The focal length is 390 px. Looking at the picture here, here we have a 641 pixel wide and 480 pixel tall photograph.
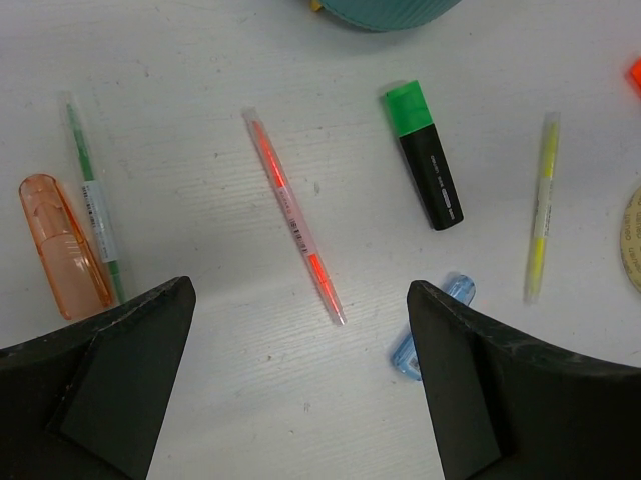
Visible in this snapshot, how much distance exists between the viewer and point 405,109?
26.8 cm

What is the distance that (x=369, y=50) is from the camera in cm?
27.4

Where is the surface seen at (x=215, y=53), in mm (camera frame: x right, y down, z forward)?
(-62, -121, 248)

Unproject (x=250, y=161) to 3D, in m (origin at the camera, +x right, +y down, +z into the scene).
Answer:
(-0.040, -0.054, 0.256)

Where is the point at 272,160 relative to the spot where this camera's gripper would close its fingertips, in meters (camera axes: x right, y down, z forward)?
(-0.021, -0.071, 0.106)

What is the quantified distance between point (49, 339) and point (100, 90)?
197mm

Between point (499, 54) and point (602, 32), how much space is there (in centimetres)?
10.4

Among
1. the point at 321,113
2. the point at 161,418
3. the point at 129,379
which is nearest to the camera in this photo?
the point at 129,379

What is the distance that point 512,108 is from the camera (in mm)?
305

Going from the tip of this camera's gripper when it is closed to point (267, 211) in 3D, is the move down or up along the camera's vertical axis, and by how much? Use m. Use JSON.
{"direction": "up", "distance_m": 0.038}

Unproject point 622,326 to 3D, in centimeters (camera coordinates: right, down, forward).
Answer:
(27.2, 7.3, 34.2)

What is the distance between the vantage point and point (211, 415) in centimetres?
25.7

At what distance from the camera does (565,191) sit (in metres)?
0.321

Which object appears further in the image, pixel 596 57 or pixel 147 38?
pixel 596 57

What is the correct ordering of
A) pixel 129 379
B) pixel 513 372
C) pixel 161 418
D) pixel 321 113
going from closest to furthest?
pixel 513 372 < pixel 129 379 < pixel 161 418 < pixel 321 113

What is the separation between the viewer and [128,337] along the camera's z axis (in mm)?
99

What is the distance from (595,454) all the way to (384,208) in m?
0.233

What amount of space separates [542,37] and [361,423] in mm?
331

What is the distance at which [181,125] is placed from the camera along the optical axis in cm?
24.5

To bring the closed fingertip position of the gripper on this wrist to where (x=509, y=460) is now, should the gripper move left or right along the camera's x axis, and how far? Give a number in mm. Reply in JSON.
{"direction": "right", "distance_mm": 44}

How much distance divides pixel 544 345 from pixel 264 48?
242mm

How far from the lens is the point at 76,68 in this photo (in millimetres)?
229

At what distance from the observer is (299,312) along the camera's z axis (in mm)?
269

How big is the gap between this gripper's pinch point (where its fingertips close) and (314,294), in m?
0.123

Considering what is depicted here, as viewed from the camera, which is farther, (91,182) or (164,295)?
(91,182)

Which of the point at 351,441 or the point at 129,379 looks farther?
the point at 351,441

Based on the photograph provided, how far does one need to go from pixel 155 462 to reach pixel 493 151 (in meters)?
0.324
